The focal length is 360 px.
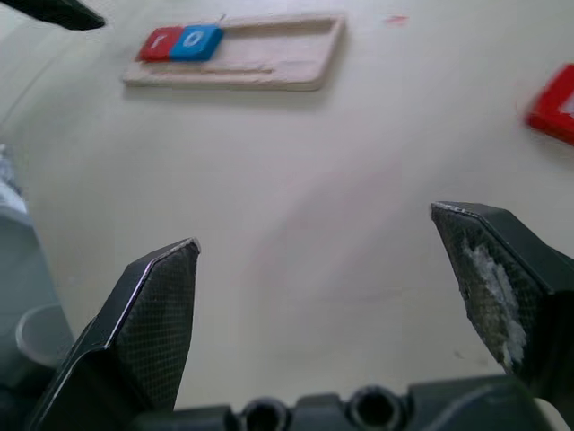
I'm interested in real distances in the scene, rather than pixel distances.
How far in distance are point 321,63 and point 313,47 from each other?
0.061 ft

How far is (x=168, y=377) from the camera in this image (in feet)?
0.236

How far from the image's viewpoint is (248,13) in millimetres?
256

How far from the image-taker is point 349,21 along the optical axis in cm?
22.0

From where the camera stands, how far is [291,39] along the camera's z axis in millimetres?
228

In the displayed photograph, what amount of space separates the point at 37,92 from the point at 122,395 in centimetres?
34.5

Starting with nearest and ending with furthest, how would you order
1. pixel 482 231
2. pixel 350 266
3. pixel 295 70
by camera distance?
pixel 482 231 < pixel 350 266 < pixel 295 70

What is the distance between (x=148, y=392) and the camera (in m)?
0.065

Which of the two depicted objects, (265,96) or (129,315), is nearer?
(129,315)

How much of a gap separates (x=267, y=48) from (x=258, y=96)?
39 mm

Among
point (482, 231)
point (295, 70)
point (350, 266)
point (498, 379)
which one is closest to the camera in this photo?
point (498, 379)

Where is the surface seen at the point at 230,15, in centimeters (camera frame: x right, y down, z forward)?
(-3.7, -14.9, 26.1)

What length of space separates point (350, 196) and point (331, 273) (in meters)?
0.038

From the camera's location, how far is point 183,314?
84 mm

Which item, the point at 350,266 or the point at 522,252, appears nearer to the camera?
the point at 522,252

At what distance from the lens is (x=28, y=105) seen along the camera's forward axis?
0.308 meters

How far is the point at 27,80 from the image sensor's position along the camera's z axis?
1.088 ft

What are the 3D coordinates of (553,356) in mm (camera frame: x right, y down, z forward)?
(46, 24, 59)

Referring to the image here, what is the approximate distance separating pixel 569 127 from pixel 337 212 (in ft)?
0.326

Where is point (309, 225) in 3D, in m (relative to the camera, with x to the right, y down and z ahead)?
(0.014, 0.004, 0.166)

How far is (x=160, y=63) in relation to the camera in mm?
264
